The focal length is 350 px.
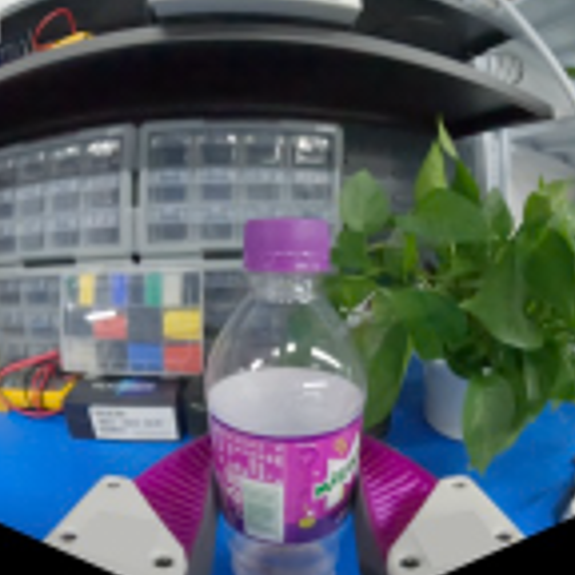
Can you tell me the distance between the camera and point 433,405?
0.38 m

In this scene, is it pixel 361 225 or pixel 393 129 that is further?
pixel 393 129

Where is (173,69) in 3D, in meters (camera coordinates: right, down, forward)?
(-0.138, -0.269, 0.352)

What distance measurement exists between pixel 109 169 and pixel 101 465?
364 mm

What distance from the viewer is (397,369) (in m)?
0.22

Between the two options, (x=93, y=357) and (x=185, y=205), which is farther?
(x=185, y=205)

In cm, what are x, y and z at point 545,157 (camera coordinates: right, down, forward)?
(67.2, -34.1, 67.0)

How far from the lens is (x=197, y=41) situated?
0.922 feet

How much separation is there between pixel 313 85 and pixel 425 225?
1.013ft

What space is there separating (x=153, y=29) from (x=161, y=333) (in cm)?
34.7

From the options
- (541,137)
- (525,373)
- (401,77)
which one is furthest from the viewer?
(541,137)

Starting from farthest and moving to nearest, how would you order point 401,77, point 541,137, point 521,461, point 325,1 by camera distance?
point 541,137 → point 401,77 → point 521,461 → point 325,1

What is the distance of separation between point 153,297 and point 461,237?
33.9cm

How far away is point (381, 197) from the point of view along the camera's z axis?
334mm

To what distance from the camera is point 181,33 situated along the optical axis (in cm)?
26.9

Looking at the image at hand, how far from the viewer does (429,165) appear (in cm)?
31.9

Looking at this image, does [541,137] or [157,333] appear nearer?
[157,333]

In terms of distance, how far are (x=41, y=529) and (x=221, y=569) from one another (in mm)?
161

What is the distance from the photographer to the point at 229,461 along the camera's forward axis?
105 millimetres

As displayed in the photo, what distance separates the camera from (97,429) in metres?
0.33

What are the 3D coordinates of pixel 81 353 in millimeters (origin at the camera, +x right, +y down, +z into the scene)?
(-260, 82, 383)

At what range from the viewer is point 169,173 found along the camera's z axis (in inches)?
16.54

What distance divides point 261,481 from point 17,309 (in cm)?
51.3
